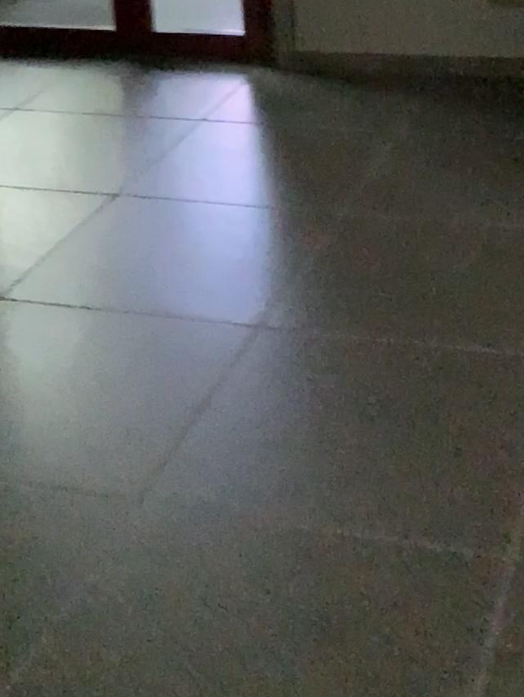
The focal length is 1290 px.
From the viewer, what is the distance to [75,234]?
355 cm

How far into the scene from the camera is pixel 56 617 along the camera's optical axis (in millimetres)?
2186

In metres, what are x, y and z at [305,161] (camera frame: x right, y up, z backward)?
(0.13, 0.57, -3.91)

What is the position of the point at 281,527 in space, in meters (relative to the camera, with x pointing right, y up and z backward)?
(0.04, -0.31, -2.36)

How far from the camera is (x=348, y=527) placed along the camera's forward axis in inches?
92.2

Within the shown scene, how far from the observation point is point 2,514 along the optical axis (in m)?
2.45

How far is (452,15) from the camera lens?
4.46 m

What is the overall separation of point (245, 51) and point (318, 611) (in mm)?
3134

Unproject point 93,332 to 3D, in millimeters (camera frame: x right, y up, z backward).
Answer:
(-394, 40, -3045)

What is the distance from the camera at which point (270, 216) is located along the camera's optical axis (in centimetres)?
357

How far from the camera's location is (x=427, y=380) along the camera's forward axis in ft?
9.03

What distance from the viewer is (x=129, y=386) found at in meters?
2.82

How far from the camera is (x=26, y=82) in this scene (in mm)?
4806
